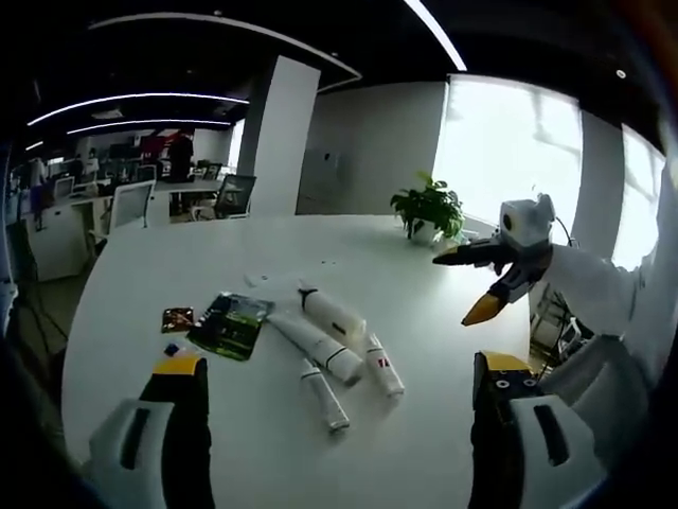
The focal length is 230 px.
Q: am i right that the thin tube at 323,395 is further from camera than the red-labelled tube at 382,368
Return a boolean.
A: false
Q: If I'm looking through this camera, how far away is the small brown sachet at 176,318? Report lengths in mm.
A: Looks like 302 millimeters.
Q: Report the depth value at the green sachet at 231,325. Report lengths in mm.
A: It's about 332 millimeters away.
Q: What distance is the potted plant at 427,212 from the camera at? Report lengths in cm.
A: Looks like 101.1 centimeters.
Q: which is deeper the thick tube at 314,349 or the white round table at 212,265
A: The white round table lies farther out.
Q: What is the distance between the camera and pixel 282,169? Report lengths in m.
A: 2.808 meters, roughly.
